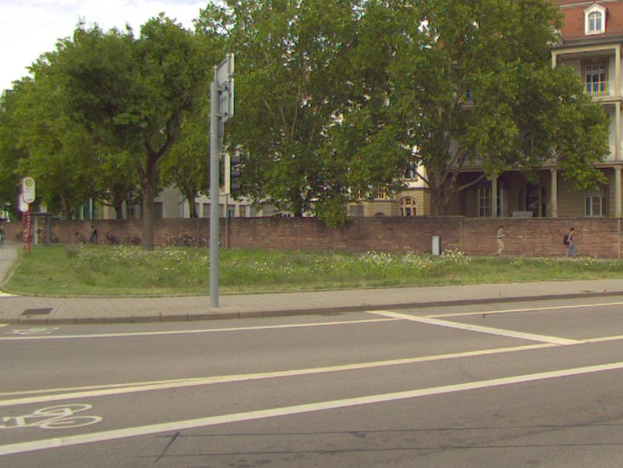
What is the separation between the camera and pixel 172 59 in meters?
33.0

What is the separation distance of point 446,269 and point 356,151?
19.4 m

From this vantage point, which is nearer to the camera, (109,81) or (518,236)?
(109,81)

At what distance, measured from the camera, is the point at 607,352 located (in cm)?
861

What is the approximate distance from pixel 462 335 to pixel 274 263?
12.4m

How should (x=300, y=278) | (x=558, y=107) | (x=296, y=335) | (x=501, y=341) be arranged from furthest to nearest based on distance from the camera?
(x=558, y=107) > (x=300, y=278) > (x=296, y=335) > (x=501, y=341)

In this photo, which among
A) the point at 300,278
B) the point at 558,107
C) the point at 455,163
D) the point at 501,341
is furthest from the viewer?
the point at 455,163

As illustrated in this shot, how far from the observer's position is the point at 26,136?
201 ft

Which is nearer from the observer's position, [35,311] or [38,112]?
[35,311]

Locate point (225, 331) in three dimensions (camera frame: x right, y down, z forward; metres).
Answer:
(-1.34, 1.50, 11.37)

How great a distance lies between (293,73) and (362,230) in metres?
10.6

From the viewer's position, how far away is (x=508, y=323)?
11828mm

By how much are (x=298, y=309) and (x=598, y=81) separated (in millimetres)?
40215

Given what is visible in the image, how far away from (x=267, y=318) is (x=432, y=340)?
13.6 feet

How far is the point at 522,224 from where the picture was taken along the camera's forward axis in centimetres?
4011

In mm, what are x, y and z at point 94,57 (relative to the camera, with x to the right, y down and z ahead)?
(-8647, -6824, 29095)

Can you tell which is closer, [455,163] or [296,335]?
[296,335]

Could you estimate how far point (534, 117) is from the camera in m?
44.1

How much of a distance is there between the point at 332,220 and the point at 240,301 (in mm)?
32496

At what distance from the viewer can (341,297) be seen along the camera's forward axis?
1578cm

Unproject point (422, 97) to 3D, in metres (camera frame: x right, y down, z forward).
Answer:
(6.82, -8.03, 41.94)

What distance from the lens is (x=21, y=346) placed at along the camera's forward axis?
10200 mm

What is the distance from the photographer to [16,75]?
75.1 meters
